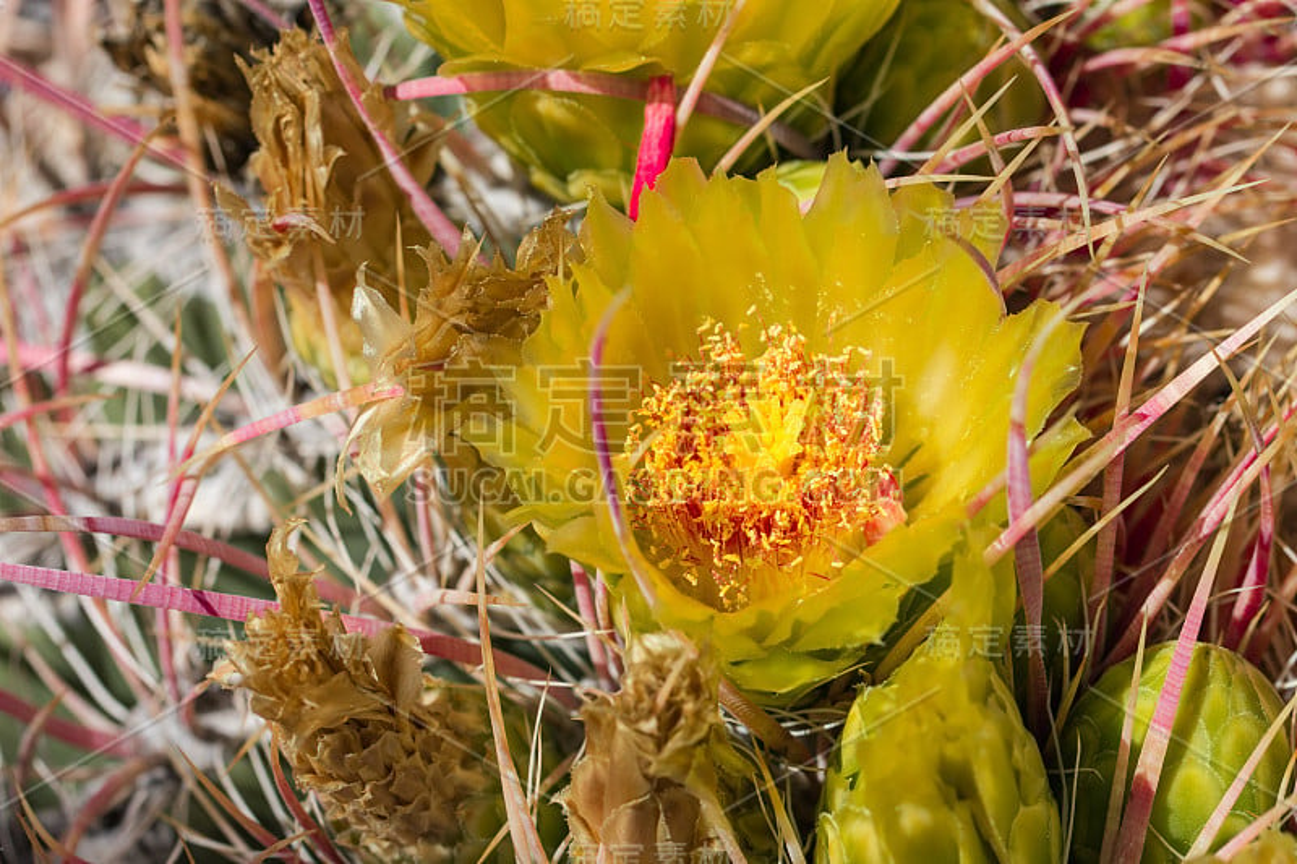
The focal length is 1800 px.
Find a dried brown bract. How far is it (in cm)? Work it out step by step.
Location: (328, 193)
Opposite edges: (315, 41), (354, 381)
Size in the image = √((354 - 315)² + (381 - 41)²) = 342 px
Physical size ≈ 3.3 cm
Distance = focal length · physical size / size in the image = 1800 · 3.3 / 342 = 17.4 cm
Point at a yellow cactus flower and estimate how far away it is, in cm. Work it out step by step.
Location: (777, 410)
Opposite edges: (514, 513), (1044, 303)
Size in the image = √((1044 - 514)² + (513 - 303)²) = 570 px
Physical size ≈ 4.9 cm
Distance = focal length · physical size / size in the image = 1800 · 4.9 / 570 = 15.5 cm
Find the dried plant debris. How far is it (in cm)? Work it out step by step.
Location: (370, 727)
Opposite edges: (269, 545), (503, 859)
Size in the image = √((503 - 269)² + (859 - 545)²) = 392 px
Physical size ≈ 3.2 cm
Distance = focal length · physical size / size in the image = 1800 · 3.2 / 392 = 14.7 cm
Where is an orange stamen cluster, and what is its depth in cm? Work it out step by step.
Location: (759, 470)
Opposite edges: (668, 574), (850, 354)
Size in the image = √((850 - 668)² + (574 - 354)²) = 286 px
Physical size ≈ 2.5 cm
Distance = focal length · physical size / size in the image = 1800 · 2.5 / 286 = 15.7 cm
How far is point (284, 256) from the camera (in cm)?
16.9
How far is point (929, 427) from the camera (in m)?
0.157
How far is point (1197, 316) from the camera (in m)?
0.187
